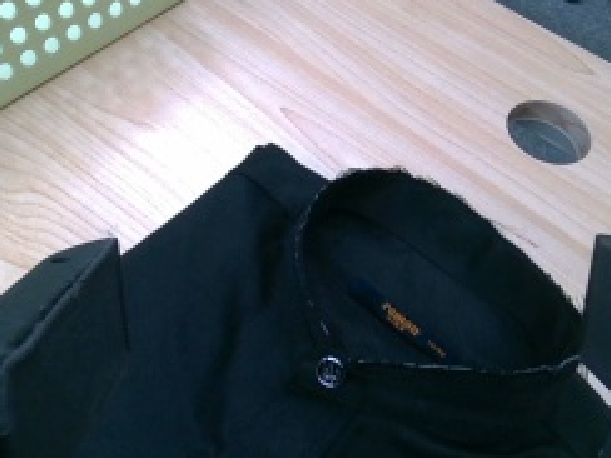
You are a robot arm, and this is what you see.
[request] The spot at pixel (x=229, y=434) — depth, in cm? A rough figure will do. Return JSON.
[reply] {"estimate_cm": 20}
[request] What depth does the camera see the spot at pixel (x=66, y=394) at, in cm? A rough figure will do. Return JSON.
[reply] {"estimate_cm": 7}
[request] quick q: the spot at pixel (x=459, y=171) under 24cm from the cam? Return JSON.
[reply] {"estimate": false}
